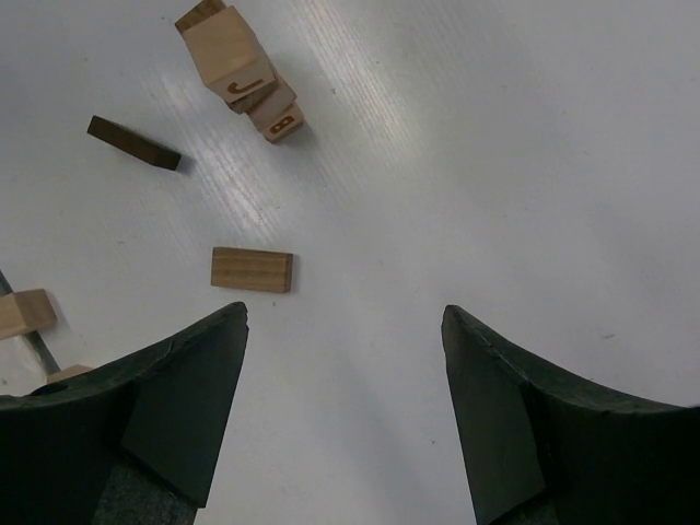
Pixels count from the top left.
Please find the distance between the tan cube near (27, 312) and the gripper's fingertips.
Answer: 32.2 cm
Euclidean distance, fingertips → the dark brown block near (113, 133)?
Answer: 26.5 cm
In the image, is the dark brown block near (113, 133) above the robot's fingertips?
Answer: yes
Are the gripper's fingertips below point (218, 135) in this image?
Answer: yes
